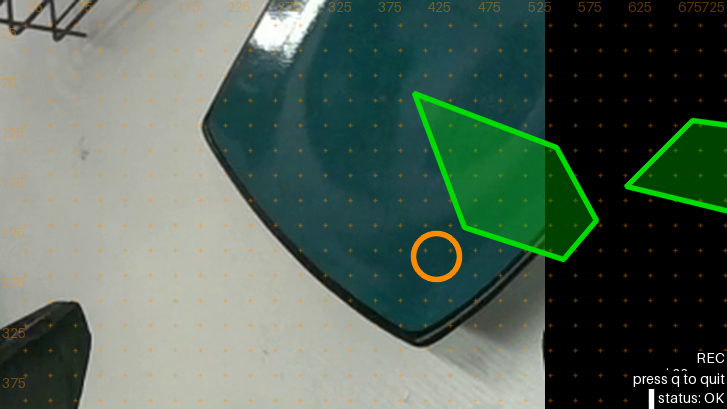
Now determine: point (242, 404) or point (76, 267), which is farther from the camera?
Point (76, 267).
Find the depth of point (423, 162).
28.6 cm.
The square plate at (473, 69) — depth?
28.2 cm.
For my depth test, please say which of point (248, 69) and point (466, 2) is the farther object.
Point (248, 69).
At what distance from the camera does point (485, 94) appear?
27.4 cm.
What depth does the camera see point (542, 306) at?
26.9 cm.
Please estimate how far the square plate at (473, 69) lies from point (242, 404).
18.6 cm.
